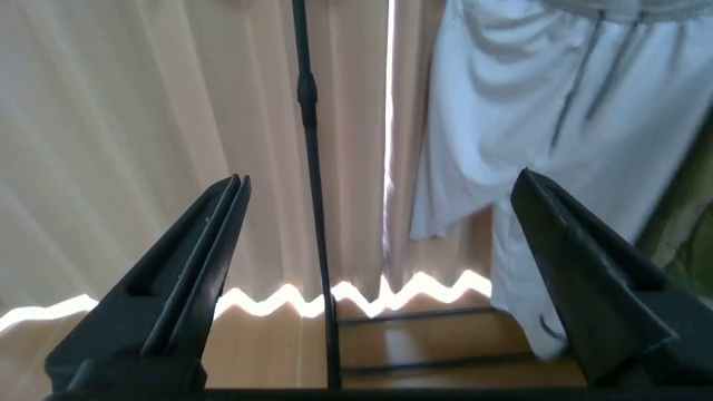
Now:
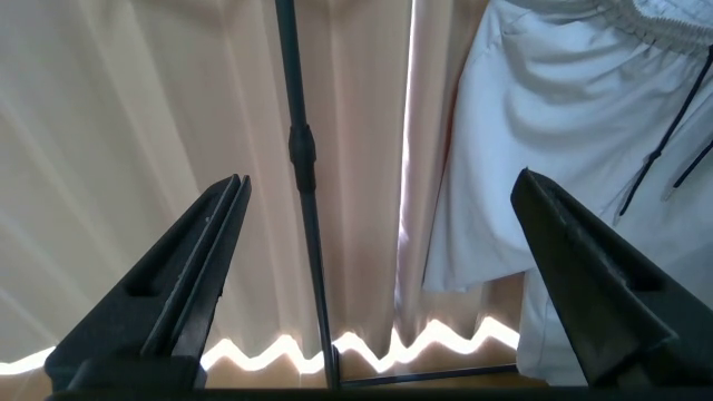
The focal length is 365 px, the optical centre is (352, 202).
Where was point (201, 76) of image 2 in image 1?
[225, 41]
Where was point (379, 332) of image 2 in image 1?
[370, 279]
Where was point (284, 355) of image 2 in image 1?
[287, 303]
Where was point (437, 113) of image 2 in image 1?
[416, 74]
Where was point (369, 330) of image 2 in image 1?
[361, 278]
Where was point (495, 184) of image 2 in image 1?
[463, 132]
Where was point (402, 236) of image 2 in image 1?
[388, 185]
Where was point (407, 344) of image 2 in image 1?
[395, 290]
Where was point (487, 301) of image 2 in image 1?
[465, 252]
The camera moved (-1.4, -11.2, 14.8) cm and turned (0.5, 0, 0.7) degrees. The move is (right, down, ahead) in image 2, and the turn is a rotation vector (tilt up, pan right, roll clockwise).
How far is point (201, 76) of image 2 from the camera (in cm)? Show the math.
In image 1: (225, 41)
Lens distortion: small
Corrected for the turn = (225, 41) rotated by (-0.5, 0, -0.7) degrees = (224, 46)
Parallax in y = 46 - 76 = -30 px
Pixels from centre = 46 - 202 = -156 px
Depth = (focal length * move down - pixels from centre * move ahead) / parallax = (365 * (-11.2) - (-156) * 14.8) / (-30) = (-4088 - (-2308.8)) / (-30) = -1779.2 / (-30) = 59.3 cm
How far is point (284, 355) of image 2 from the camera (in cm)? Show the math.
In image 1: (287, 303)
Lens distortion: small
Corrected for the turn = (287, 303) rotated by (-0.5, 0, -0.7) degrees = (288, 307)
Parallax in y = 307 - 355 = -48 px
Pixels from centre = 307 - 202 = 105 px
Depth = (focal length * move down - pixels from centre * move ahead) / parallax = (365 * (-11.2) - 105 * 14.8) / (-48) = (-4088 - 1554) / (-48) = -5642 / (-48) = 117.5 cm
